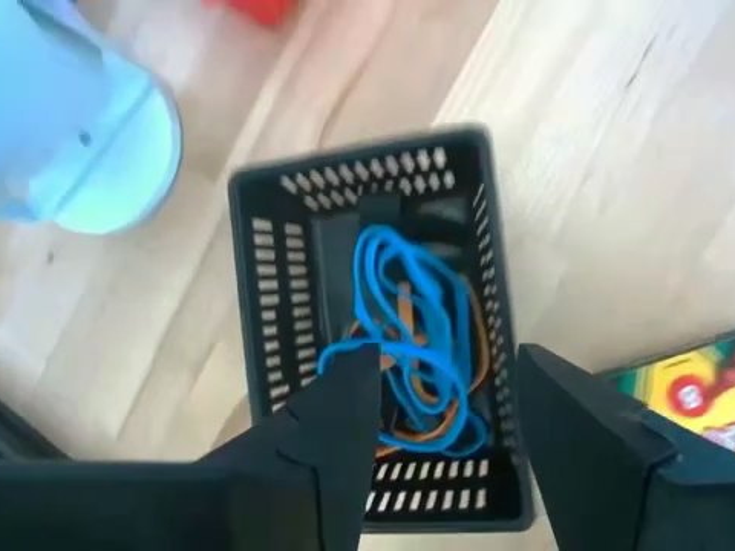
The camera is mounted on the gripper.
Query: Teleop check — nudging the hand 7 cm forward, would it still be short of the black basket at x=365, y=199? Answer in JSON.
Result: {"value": true}
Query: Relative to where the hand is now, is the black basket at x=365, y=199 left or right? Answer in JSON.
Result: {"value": "left"}
